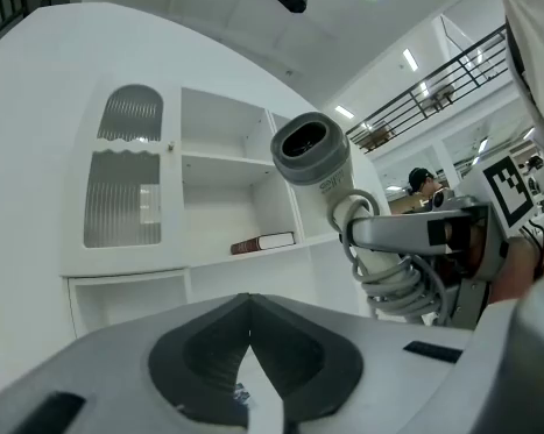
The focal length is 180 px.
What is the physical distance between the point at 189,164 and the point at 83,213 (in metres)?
0.334

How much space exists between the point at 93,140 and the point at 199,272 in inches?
22.17

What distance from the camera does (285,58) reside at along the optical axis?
363.5 centimetres

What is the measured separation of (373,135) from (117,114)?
184.55 inches

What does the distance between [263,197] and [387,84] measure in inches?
228.39

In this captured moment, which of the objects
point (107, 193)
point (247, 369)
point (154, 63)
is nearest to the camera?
point (107, 193)

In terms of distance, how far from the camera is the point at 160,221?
0.366m

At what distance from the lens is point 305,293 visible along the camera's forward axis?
0.895 meters

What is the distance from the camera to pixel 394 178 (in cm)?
437.3

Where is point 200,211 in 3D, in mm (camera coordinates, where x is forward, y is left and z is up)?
(676, 288, 23)

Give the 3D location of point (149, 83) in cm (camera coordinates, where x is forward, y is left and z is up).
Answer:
(41.7, 40.2, 46.1)

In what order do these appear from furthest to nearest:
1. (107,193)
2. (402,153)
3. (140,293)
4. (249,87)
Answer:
(402,153) → (249,87) → (140,293) → (107,193)

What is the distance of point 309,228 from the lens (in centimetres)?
93.9

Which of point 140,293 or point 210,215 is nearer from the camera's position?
point 140,293

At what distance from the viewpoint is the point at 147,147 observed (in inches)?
14.97

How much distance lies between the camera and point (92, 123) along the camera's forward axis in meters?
0.294

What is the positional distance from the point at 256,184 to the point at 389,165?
13.036 feet

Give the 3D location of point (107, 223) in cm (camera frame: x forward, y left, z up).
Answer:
(29.5, 36.5, -1.9)

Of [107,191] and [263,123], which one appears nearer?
[107,191]

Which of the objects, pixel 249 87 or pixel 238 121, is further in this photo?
pixel 249 87

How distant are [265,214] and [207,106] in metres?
0.533

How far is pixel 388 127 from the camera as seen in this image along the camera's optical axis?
3478mm

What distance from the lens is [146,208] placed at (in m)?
0.355
